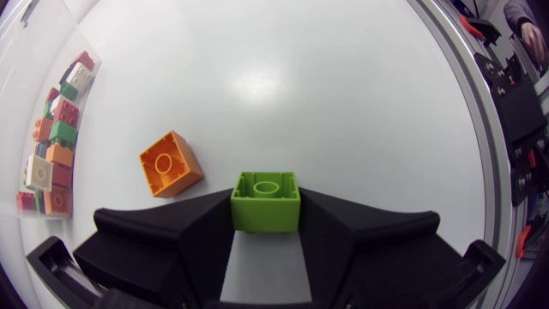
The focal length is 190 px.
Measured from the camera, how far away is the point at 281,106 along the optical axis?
136 mm

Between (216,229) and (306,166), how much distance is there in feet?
0.237

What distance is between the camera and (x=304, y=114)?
132mm

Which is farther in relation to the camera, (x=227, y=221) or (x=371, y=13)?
(x=371, y=13)

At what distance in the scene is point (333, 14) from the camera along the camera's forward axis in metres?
0.167

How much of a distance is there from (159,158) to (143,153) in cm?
1.3

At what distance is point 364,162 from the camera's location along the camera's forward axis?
0.384ft

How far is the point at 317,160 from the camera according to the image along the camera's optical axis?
12.1cm

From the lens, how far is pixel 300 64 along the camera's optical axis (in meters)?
0.146

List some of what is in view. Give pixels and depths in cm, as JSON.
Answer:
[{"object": "orange duplo brick", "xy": [171, 163], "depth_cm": 10.9}, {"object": "green duplo brick", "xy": [267, 196], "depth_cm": 9.3}]

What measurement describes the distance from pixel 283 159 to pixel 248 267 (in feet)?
0.243

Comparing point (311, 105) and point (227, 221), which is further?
point (311, 105)

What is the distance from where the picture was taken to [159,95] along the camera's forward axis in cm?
15.2

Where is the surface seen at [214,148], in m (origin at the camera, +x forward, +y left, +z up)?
(0.130, 0.036, -0.006)

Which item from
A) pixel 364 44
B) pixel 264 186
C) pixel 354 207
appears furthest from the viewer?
pixel 364 44

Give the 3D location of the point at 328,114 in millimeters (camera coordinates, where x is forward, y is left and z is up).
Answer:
(130, -43, 18)

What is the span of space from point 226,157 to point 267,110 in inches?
1.71

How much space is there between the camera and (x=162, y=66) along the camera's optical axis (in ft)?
0.537
